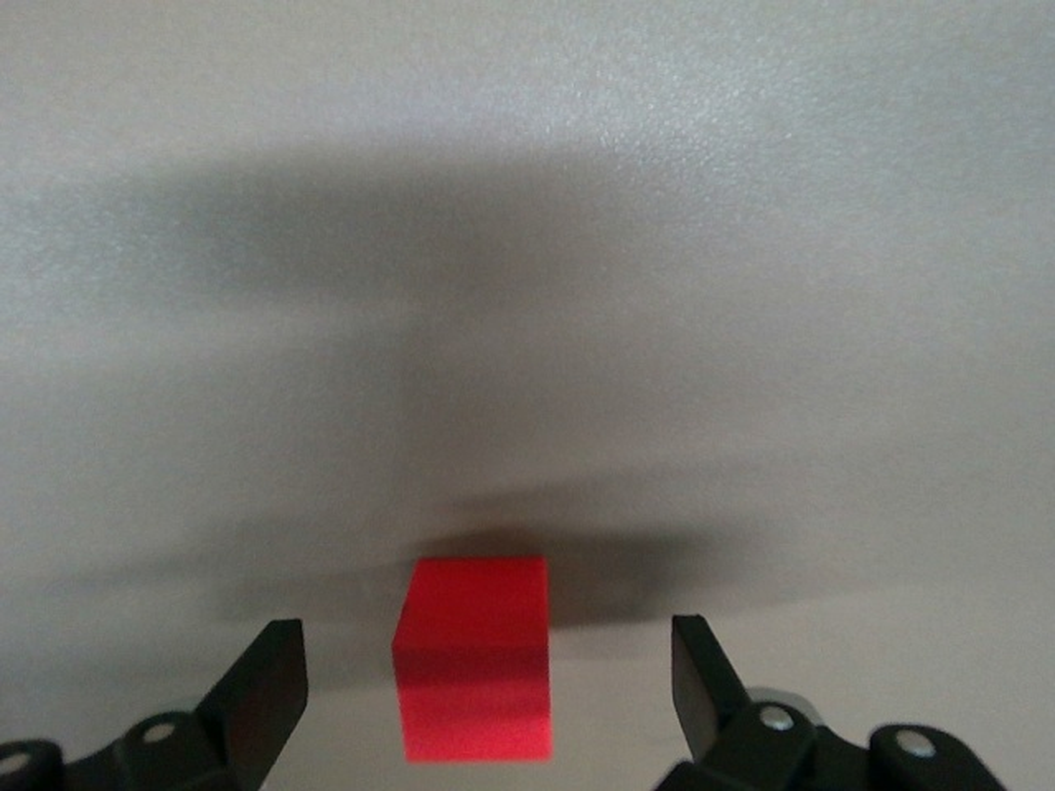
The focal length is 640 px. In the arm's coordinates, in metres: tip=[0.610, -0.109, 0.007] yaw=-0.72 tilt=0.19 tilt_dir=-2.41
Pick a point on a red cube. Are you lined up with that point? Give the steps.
Red cube: pixel (470, 646)
Where the gripper would land: (489, 630)
Offset right in the image ≈ -0.003 m
Offset up in the image ≈ 0.009 m (measured in the arm's xy plane; from this camera angle, the point appears below the landing spot)
Image right, in the arm's axes = (cos(yaw), sin(yaw)) = (cos(-0.72), sin(-0.72)) = (0.752, -0.659)
Image up, in the arm's axes = (-sin(yaw), cos(yaw)) = (0.659, 0.752)
Move = offset right · image right + offset up · image up = -0.003 · (0.752, -0.659) + 0.009 · (0.659, 0.752) = (0.004, 0.009) m
New position = tip + move = (0.610, -0.109) + (0.004, 0.009) = (0.614, -0.100) m
Length of the move = √(0.004² + 0.009²) = 0.010 m
Lined up (within 0.02 m)? 0.010 < 0.02, so yes
